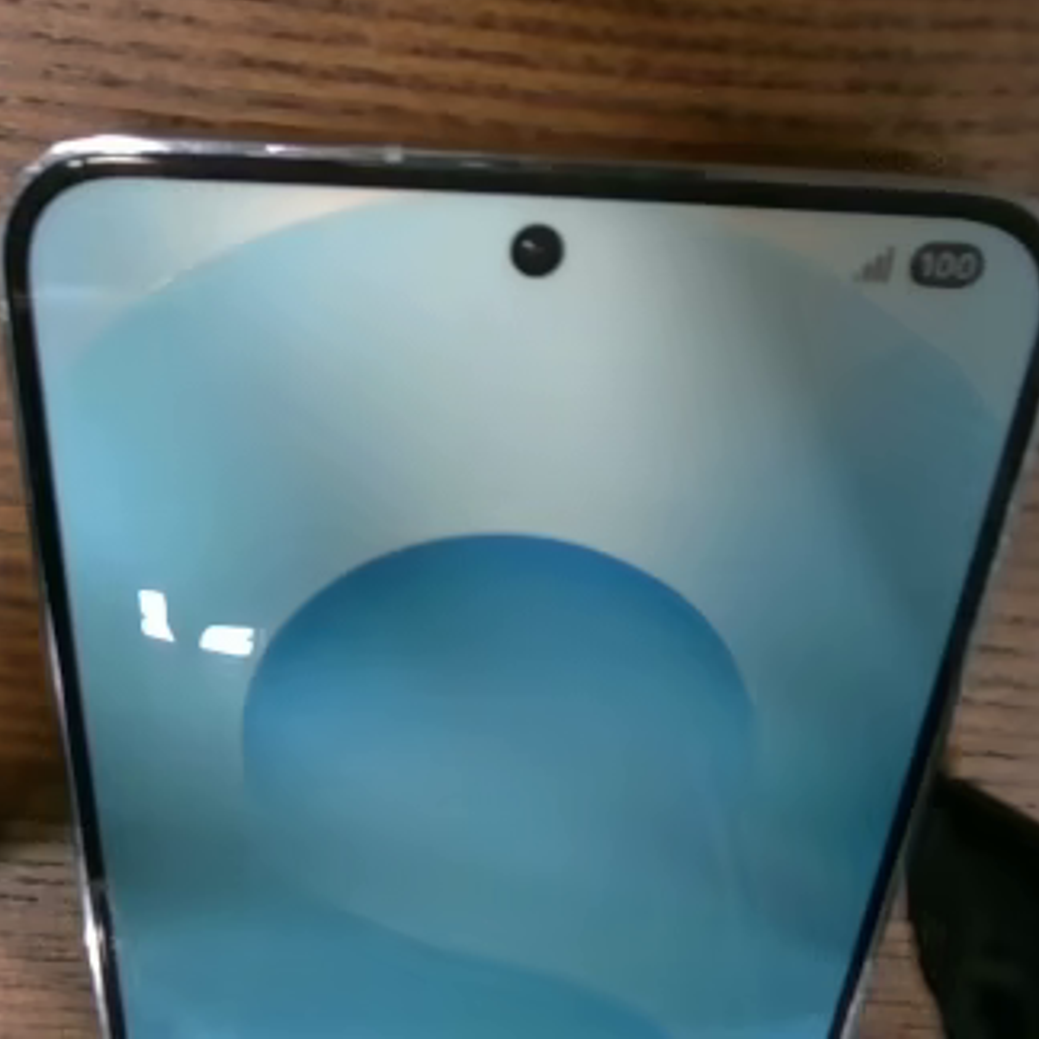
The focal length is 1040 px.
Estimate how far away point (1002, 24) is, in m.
0.07
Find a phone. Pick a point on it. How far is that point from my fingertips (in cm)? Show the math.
Where the fingertips would meet: pixel (440, 832), depth ≈ 9.5 cm
Phone: pixel (524, 444), depth ≈ 7.3 cm
Forward = object depth - fingertip depth = 7.3 - 9.5 = -2.2 cm
Right of the fingertips ≈ 0.6 cm
Down from the fingertips ≈ -3.5 cm
Straight-line distance = √(forward² + right² + down²) = √((-2.2)² + 0.6² + (-3.5)²) = 4.2 cm
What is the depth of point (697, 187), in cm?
6.8
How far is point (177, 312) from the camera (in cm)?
7.0
